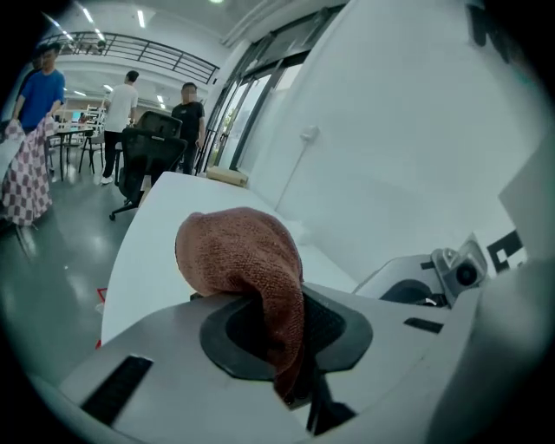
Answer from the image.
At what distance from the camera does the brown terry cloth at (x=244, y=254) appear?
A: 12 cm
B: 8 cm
B: 8 cm
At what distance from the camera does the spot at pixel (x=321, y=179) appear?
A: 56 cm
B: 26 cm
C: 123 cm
A: 56 cm
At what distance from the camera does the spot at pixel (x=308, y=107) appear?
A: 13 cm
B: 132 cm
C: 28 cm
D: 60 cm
D: 60 cm
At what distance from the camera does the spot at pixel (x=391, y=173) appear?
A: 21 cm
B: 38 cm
B: 38 cm
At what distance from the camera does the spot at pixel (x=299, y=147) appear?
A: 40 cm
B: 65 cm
B: 65 cm
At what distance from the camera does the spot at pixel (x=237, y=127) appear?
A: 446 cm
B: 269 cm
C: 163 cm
C: 163 cm
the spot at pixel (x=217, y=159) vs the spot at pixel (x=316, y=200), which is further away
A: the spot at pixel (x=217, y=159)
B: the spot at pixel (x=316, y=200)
A: the spot at pixel (x=217, y=159)
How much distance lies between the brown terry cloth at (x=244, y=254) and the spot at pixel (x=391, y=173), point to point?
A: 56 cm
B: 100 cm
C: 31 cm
A: 56 cm
